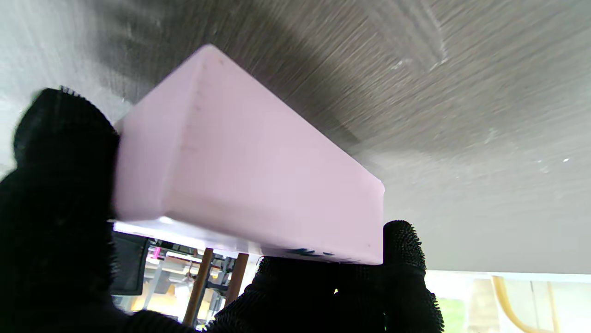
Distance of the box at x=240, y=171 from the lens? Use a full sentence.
The estimated depth of the box at x=240, y=171 from the camera is 5.5 centimetres.

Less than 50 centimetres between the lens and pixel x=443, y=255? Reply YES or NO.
YES

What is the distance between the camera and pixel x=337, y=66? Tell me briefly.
Pixel x=337, y=66 appears at a camera distance of 8.6 centimetres.

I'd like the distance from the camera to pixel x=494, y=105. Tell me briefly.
Judging by eye, pixel x=494, y=105 is 8.5 centimetres from the camera.

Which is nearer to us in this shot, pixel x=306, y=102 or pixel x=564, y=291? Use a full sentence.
Of pixel x=306, y=102 and pixel x=564, y=291, the camera is closer to pixel x=306, y=102.

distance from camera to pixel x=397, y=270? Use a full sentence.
The estimated depth of pixel x=397, y=270 from the camera is 10.5 centimetres.

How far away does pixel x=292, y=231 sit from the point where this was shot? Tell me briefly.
The camera sees pixel x=292, y=231 at a depth of 6.6 centimetres.

